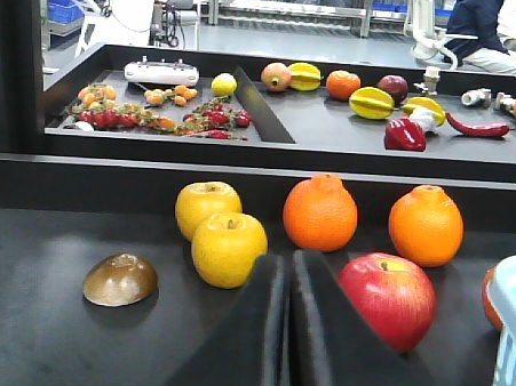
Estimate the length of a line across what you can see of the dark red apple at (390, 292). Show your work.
Actual size ≈ 9.0 cm
Edge pixels: (356, 258), (427, 329)
Size in pixels = √((427 - 356)² + (329 - 258)²) = 100 px
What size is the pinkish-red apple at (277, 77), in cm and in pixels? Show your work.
Actual size ≈ 7.5 cm
Edge pixels: (261, 77), (291, 77)
Size in pixels = 291 - 261 = 30 px
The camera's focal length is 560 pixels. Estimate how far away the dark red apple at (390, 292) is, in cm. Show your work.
Distance = focal length · actual size / size in pixels = 560 · 9.0 / 100 = 50.4 cm
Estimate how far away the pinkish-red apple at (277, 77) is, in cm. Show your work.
Distance = focal length · actual size / size in pixels = 560 · 7.5 / 30 = 140.0 cm
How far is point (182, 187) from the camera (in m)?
0.756
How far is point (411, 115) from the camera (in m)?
1.222
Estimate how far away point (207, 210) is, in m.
0.666
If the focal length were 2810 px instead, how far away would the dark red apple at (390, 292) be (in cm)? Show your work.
Distance = focal length · actual size / size in pixels = 2810 · 9.0 / 100 = 252.9 cm
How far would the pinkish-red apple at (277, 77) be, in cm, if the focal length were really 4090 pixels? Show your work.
Distance = focal length · actual size / size in pixels = 4090 · 7.5 / 30 = 1022.5 cm
